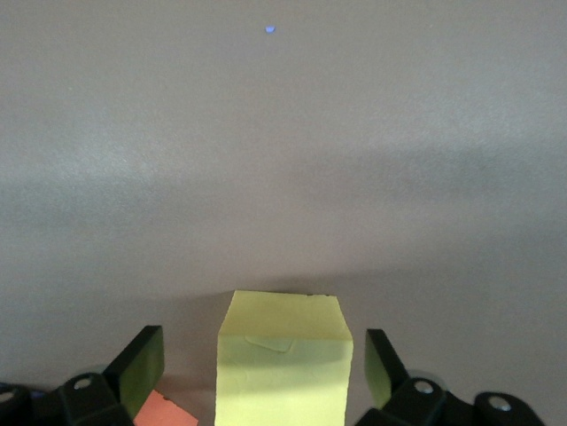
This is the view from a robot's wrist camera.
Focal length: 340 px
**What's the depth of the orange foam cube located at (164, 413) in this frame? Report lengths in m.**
0.217

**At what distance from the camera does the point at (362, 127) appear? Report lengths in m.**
0.203

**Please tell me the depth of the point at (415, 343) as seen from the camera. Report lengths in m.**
0.222

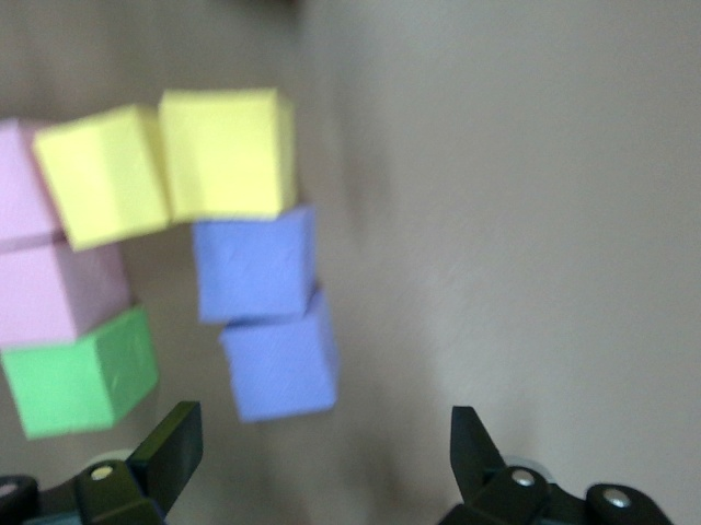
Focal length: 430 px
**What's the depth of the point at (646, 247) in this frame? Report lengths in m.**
0.289

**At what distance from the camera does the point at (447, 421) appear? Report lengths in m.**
0.323

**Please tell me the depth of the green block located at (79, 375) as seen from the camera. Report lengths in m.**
0.257

